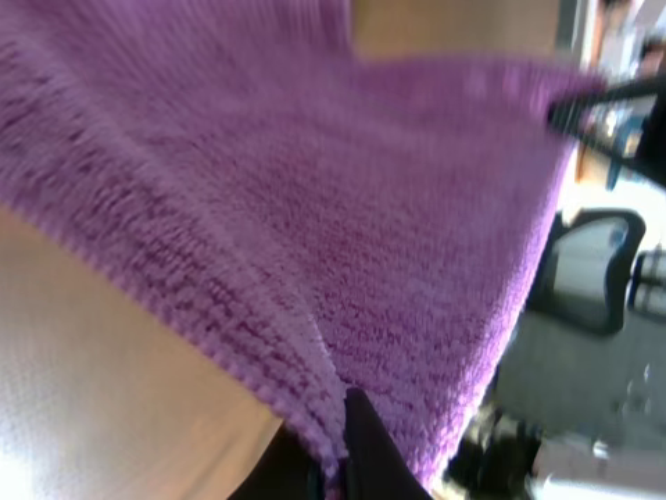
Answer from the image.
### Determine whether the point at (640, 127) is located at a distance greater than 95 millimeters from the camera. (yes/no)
yes

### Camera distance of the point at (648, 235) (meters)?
Approximately 1.763 meters.

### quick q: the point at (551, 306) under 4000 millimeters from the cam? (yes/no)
yes

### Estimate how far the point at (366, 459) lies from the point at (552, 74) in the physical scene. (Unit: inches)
Just about 10.2 inches.

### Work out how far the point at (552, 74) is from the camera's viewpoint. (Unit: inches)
Depth: 10.0 inches.

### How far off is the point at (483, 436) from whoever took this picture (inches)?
That's 22.7 inches.

